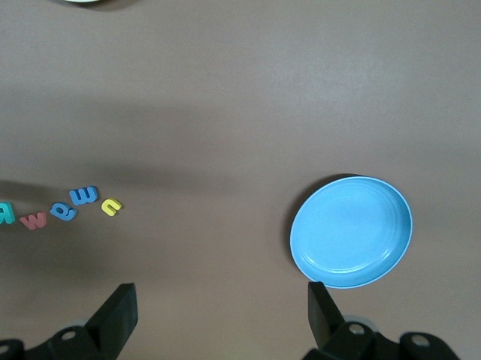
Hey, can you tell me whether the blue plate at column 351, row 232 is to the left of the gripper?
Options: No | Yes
No
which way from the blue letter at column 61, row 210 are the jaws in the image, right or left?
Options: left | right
right
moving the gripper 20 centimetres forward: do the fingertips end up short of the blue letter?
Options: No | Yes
Yes
